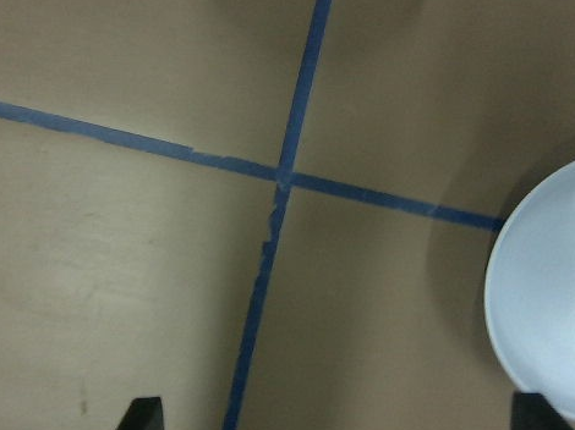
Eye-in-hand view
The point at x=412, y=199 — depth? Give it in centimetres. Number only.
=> 41.9
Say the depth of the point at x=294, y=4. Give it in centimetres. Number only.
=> 39.2
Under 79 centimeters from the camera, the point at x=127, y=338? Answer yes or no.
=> yes
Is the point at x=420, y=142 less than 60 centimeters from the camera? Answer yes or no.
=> yes
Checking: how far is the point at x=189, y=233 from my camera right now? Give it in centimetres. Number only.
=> 42.1
